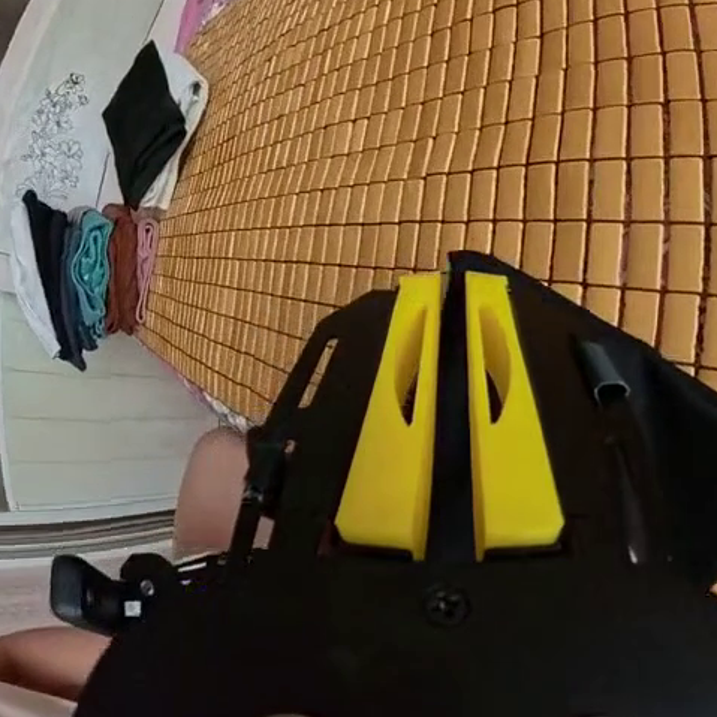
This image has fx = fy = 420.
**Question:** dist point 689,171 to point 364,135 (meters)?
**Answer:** Straight line: 0.289 m.

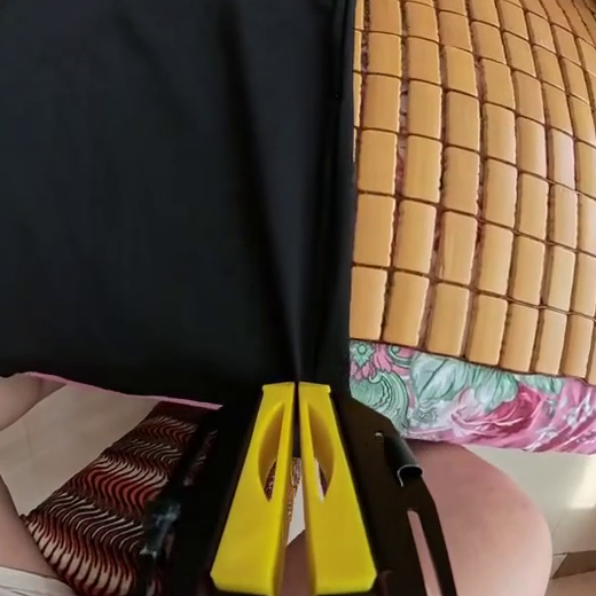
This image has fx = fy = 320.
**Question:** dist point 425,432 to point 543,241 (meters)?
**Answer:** Straight line: 0.135 m.

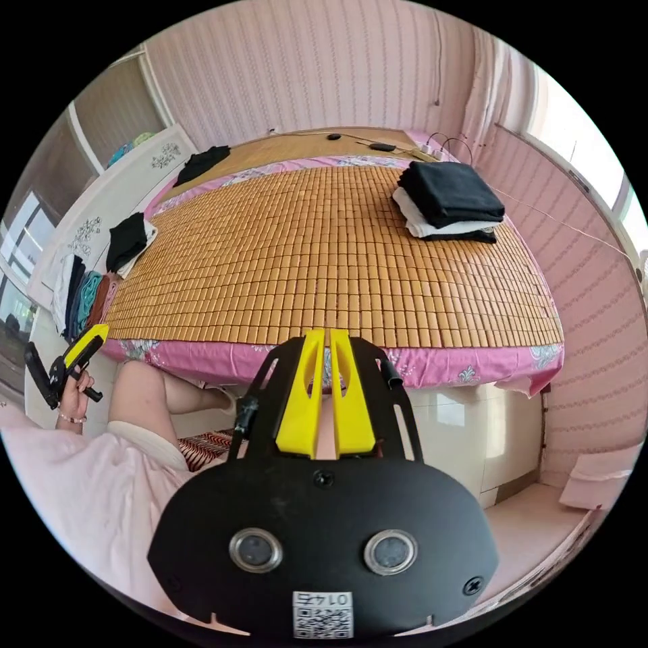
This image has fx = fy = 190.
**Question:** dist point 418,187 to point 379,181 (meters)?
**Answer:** Straight line: 0.260 m.

